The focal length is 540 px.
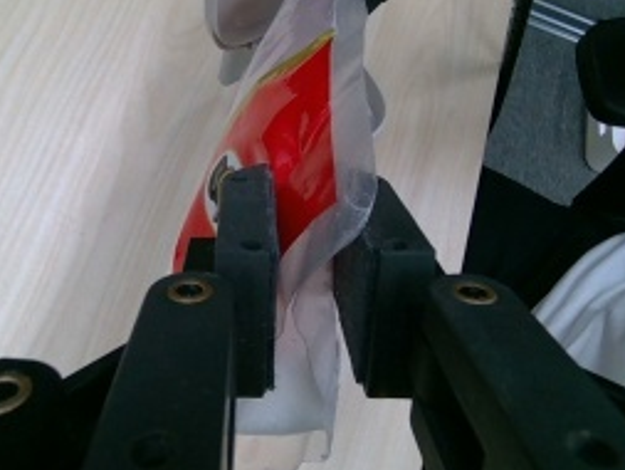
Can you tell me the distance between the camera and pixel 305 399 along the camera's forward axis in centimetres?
13.1

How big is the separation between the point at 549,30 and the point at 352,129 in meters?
1.404

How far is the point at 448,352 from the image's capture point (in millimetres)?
73

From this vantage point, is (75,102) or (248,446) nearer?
(248,446)

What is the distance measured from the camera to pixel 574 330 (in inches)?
16.83

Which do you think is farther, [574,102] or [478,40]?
[574,102]

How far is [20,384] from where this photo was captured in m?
0.060

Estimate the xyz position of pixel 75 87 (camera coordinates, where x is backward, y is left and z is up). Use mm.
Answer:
(-373, 173, 107)

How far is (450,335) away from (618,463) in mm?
23

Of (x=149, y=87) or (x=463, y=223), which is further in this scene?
(x=463, y=223)

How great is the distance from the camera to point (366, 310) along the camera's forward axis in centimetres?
8.9

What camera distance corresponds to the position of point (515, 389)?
0.201 feet

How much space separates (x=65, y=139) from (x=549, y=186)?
106.5 centimetres

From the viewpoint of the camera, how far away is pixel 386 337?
0.295 ft

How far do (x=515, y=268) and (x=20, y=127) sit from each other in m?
0.417

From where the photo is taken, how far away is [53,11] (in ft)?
1.264

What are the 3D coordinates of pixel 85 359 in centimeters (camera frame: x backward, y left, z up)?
(-32.6, 14.2, -7.8)

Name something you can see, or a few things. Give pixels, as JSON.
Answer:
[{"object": "film", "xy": [305, 152]}]
